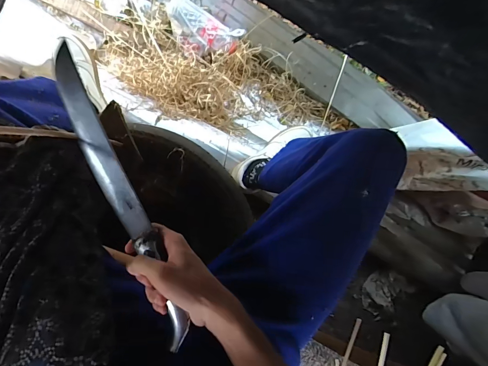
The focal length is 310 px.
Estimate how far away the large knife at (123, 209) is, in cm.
36.5
